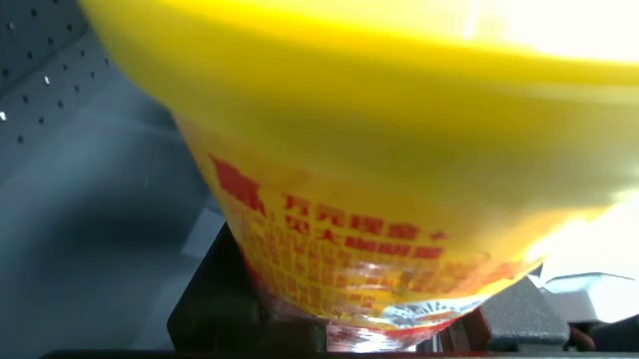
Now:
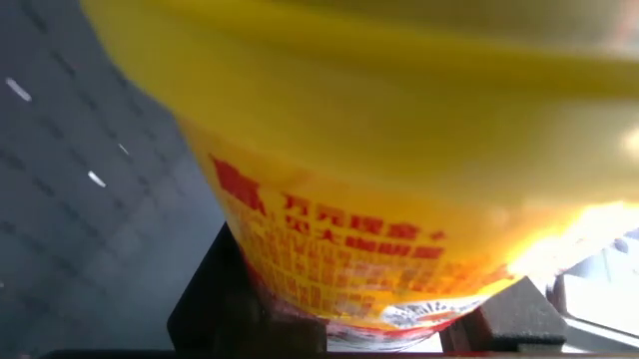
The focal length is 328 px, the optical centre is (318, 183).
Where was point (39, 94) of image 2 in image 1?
out of view
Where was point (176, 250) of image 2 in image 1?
[15, 193]
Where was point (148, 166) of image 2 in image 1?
out of view
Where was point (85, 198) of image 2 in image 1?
out of view
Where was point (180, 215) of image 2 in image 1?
[23, 160]
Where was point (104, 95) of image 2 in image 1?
out of view
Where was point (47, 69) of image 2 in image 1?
out of view
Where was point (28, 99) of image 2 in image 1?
out of view
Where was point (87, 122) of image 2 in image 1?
out of view
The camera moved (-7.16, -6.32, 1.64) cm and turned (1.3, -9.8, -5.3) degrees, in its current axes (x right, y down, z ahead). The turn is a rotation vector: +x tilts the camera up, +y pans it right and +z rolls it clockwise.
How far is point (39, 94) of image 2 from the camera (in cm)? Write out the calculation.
Same point in image 1: out of view, so can't triangulate
Estimated depth ≈ 16.6 cm
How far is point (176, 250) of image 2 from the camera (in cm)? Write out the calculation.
Same point in image 1: (15, 193)
Lens distortion: small
With the camera's turn undone = (15, 193) rotated by (-1.3, 9.8, 5.3) degrees = (105, 177)
Shift in y = 177 − 250 = -73 px
Pixels from centre = 177 − 183 = -6 px
Depth = (focal length × move down − pixels from centre × move ahead) ÷ shift = (328 × (-6.32) − (-6) × 1.64) ÷ (-73) = (-2072.96 − (-9.84)) ÷ (-73) = -2063.12 ÷ (-73) = 28.3 cm
